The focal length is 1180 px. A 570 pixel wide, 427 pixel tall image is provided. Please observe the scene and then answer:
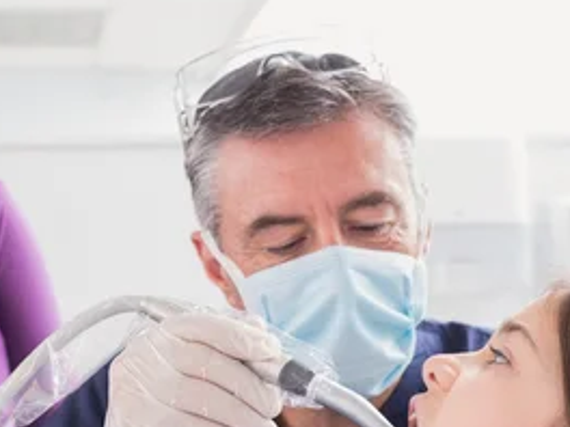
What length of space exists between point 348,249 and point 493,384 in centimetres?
26

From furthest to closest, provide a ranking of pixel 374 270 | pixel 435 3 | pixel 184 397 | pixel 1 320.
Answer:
pixel 435 3 > pixel 1 320 > pixel 374 270 > pixel 184 397

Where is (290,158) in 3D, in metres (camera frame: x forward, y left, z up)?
(1.29, -0.01, 0.06)

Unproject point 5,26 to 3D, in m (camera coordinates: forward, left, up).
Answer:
(5.62, 1.32, 0.88)

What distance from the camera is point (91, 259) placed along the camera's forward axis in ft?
9.88

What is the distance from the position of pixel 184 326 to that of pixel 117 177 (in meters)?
1.91

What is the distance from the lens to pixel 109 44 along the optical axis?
5.98 metres

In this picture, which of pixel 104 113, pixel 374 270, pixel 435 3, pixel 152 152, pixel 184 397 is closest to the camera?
pixel 184 397

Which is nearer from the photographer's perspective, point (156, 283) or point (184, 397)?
point (184, 397)

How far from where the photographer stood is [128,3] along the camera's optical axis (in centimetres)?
530

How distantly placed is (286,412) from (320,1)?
4341 mm

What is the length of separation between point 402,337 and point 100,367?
0.33 metres

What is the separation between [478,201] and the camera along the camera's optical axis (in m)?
3.05

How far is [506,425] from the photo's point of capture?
102 centimetres

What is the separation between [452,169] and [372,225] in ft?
5.84

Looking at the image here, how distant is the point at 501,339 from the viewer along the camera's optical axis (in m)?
1.08

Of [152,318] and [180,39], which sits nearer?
[152,318]

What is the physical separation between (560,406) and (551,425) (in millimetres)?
19

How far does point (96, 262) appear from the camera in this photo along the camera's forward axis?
3012 millimetres

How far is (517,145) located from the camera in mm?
3125

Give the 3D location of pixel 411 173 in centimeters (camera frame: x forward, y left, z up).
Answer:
(134, -14, 4)

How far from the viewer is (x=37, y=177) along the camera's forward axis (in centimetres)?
289

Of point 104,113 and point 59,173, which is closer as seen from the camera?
point 59,173
